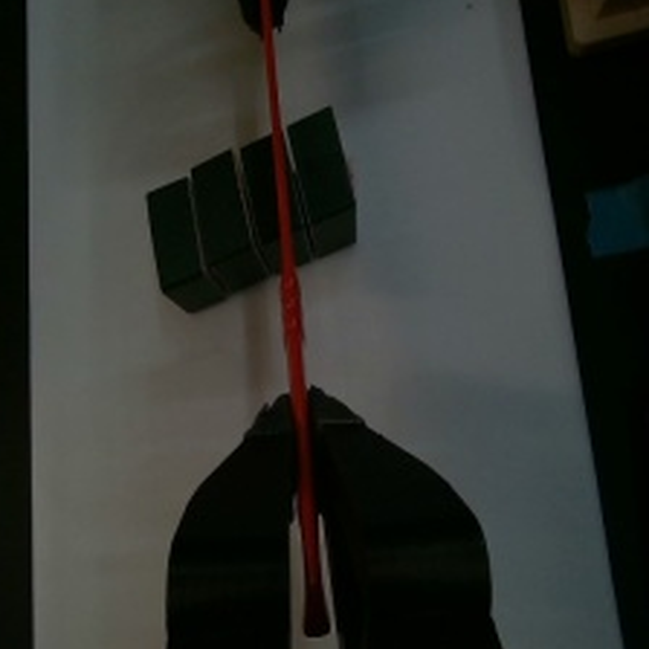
How far does the camera sit from the block near column 325, row 186 in mm?
Answer: 183 mm
Could you tell me the width of the block near column 325, row 186 in mm?
Answer: 21 mm
